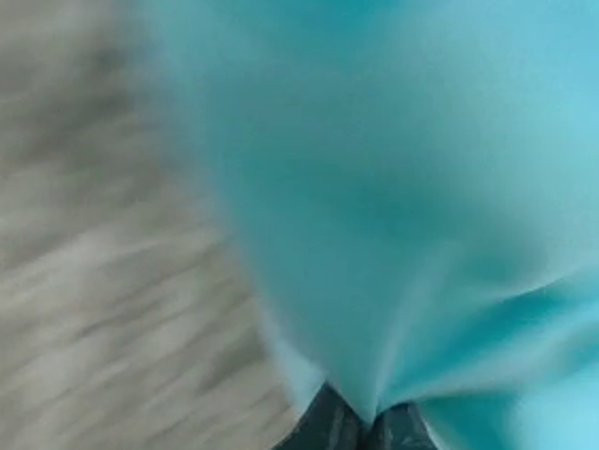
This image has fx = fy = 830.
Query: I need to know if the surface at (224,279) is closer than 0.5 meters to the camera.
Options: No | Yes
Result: Yes
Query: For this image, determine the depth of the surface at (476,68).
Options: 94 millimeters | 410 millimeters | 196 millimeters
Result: 196 millimeters
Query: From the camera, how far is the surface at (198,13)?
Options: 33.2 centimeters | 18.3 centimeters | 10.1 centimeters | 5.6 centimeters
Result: 18.3 centimeters
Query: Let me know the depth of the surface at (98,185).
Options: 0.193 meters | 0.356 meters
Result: 0.193 meters
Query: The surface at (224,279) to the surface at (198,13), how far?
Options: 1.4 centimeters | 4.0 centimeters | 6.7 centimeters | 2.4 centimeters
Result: 6.7 centimeters
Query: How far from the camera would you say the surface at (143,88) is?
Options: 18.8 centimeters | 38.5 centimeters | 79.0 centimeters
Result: 18.8 centimeters
